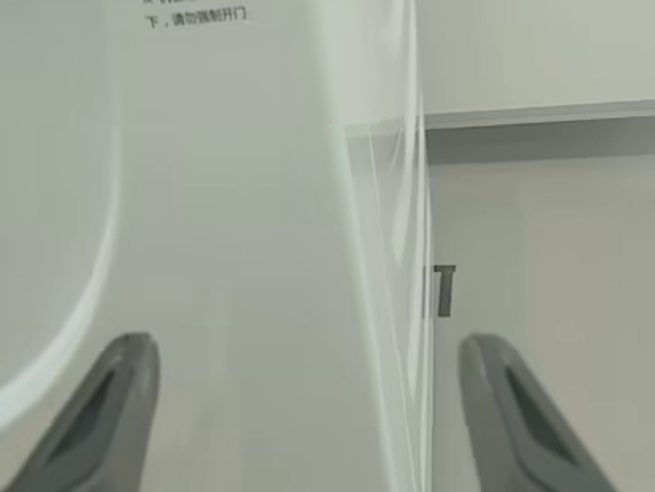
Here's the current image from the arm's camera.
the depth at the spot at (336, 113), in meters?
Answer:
~0.238 meters.
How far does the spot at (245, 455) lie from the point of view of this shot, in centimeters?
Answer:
~32.9 centimeters.
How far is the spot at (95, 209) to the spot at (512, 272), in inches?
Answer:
~22.6 inches.
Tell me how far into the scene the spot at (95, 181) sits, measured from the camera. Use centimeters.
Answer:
~27.0 centimeters.
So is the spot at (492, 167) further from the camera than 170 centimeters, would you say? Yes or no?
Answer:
No.
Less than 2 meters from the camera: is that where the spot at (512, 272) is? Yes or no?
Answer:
Yes.
